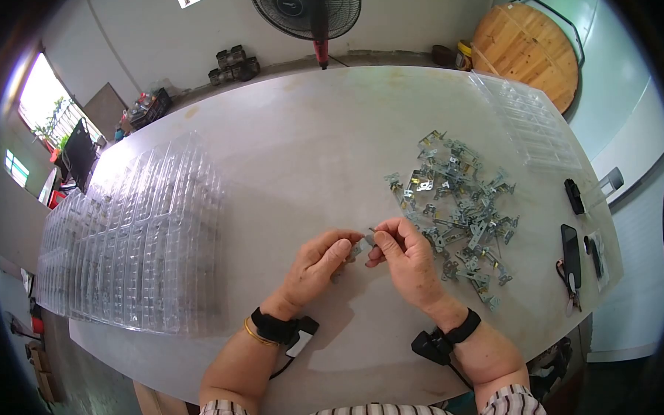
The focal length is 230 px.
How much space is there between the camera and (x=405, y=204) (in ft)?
1.38

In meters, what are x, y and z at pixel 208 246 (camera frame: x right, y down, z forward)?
(-0.221, 0.067, 0.358)

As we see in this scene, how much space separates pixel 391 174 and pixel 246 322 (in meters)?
0.37

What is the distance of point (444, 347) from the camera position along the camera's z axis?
0.850 feet

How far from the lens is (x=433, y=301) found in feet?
0.85

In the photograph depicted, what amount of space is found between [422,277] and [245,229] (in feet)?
1.11

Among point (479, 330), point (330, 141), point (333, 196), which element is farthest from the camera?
point (330, 141)

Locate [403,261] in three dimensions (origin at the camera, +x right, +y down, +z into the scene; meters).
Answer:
(0.095, 0.071, 0.285)

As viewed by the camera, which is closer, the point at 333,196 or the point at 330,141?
the point at 333,196

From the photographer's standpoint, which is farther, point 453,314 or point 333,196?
point 333,196

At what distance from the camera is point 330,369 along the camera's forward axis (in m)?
0.31

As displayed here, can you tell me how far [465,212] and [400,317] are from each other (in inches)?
9.58

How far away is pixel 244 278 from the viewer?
0.39m

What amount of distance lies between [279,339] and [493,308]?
375 millimetres

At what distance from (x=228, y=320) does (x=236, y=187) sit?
0.28m

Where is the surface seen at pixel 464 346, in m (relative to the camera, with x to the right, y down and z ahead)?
(0.196, 0.202, 0.246)

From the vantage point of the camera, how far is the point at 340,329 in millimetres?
340

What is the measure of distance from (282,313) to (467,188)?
43.2 centimetres

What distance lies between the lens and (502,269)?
34.4 centimetres

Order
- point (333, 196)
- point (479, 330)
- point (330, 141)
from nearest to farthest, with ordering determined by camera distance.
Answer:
point (479, 330), point (333, 196), point (330, 141)

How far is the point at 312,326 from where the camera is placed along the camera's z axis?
31.2cm

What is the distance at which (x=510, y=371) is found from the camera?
0.657 ft
